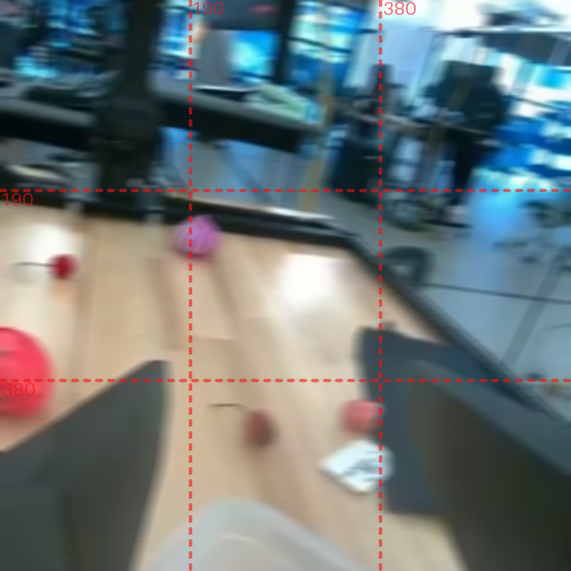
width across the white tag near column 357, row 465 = 34 millimeters
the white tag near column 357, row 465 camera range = 354 millimeters
